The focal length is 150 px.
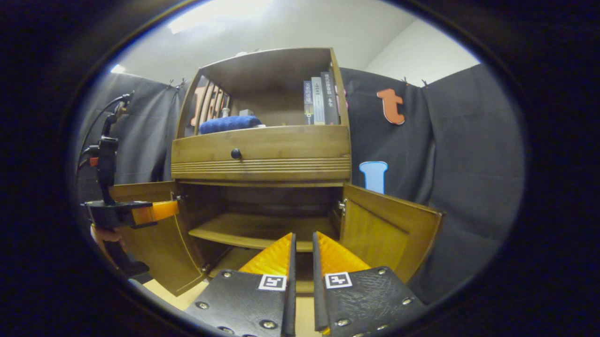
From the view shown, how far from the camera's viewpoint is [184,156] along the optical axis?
9.99 inches

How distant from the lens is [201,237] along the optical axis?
0.297m

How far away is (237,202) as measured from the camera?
55.5cm

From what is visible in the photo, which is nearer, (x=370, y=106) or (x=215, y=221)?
(x=215, y=221)

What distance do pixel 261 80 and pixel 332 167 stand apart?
1.798 feet

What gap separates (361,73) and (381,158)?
1.812 ft

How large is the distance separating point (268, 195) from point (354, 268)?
515 mm

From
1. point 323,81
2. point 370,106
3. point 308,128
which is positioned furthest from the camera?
point 370,106

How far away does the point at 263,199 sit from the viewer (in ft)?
1.841

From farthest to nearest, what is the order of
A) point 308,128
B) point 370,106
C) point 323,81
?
point 370,106, point 323,81, point 308,128

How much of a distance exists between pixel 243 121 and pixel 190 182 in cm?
18.7

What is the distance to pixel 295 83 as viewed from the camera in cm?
57.2

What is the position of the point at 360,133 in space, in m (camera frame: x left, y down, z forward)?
(-0.280, -0.185, 0.639)

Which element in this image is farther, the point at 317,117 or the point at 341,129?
the point at 317,117

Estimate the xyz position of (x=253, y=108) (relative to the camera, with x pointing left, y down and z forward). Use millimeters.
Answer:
(222, -323, 637)

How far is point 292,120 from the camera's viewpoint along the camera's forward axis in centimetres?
65.3

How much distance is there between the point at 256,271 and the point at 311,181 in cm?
20.2

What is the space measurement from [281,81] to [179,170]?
556 millimetres

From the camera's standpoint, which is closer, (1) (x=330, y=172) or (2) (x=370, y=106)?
(1) (x=330, y=172)

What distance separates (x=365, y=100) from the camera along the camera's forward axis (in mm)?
635

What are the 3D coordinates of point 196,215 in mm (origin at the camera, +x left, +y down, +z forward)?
(310, 157, 349)

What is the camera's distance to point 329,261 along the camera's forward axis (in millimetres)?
84

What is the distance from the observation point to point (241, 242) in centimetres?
31.5
